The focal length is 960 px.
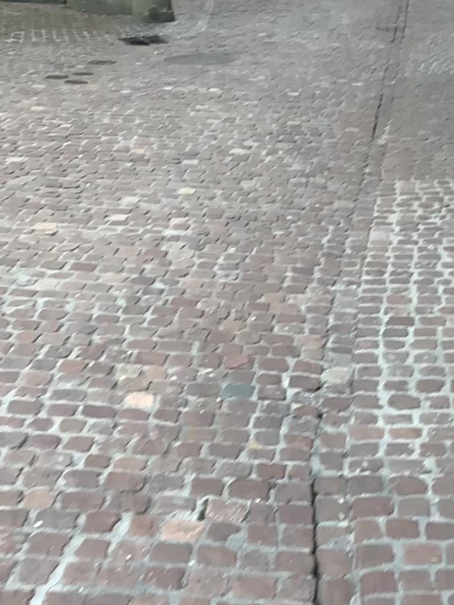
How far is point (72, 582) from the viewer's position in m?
2.27

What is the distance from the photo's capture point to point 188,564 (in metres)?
2.34

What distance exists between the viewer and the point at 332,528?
246cm

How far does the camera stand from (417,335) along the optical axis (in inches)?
138

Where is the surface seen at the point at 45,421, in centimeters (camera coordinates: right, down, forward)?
(-56, 36, 298)

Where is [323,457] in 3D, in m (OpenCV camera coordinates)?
(0.28, 0.45, 2.79)

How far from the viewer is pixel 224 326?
143 inches

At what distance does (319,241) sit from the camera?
175 inches

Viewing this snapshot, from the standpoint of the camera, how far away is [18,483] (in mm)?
2659

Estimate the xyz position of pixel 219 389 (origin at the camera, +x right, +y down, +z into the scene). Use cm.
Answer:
(-2, 29, 317)

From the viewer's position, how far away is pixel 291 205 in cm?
492

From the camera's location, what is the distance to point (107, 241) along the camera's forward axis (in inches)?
176
